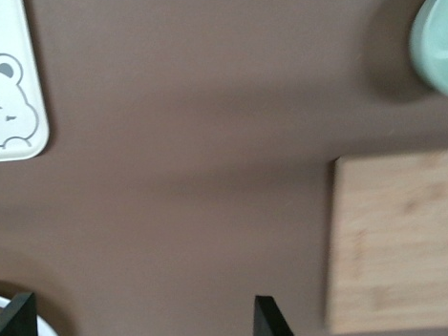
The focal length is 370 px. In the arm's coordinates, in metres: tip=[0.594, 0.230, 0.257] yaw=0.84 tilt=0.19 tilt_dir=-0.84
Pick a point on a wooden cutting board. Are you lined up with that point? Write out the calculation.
Wooden cutting board: at (403, 269)
Where the gripper would land: (165, 153)
Offset right in the image: about 0.288 m
Offset up in the image: about -0.146 m
Image right, in the arm's axes = (cos(yaw), sin(yaw)) = (cos(0.84), sin(0.84)) = (0.667, 0.745)
Image up, in the arm's axes = (-sin(yaw), cos(yaw)) = (-0.745, 0.667)
Move = offset right * image right + offset up * image up = 0.288 * (0.667, 0.745) + (-0.146) * (-0.745, 0.667) = (0.301, 0.117) m
Goal = tip + move = (0.594, 0.230) + (0.301, 0.117) = (0.895, 0.347) m
Distance to move = sqrt(0.301^2 + 0.117^2) = 0.323 m
Lined up (within 0.02 m)? 0.323 >= 0.02, so no
